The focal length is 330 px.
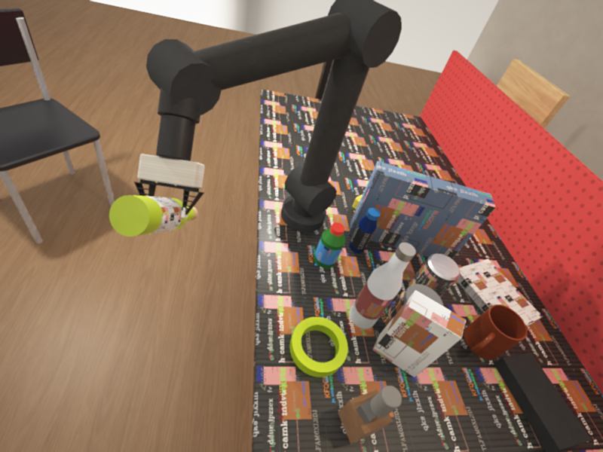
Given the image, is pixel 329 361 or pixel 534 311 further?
pixel 534 311

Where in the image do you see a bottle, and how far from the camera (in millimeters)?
(330,245), 745 millimeters

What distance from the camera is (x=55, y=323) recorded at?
1.365 metres

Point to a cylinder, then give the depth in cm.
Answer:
(386, 401), 47.4 cm

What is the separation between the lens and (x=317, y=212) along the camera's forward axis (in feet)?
2.760

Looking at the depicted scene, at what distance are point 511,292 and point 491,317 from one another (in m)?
0.150

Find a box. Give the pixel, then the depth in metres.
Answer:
(540,402), 0.639 metres

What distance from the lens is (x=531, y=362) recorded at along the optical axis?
0.698 meters

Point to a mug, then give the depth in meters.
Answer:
[492,334], 0.667 meters

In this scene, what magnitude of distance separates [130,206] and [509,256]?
1004mm

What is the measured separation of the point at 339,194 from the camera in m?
1.014

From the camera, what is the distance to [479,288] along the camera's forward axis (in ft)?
2.721

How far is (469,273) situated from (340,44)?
64.1 cm

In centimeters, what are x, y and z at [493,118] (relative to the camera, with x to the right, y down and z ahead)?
(64.0, -35.8, 110.6)

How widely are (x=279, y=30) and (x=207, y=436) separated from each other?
130.8 cm

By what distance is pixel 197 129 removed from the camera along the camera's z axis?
100.91 inches

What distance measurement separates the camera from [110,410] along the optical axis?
3.935 ft

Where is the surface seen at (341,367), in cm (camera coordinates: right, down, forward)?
(7.6, 27.3, 63.9)

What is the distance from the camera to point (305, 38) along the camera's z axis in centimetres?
55.4

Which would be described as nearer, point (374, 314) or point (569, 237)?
point (374, 314)

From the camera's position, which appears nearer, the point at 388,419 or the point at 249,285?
the point at 388,419
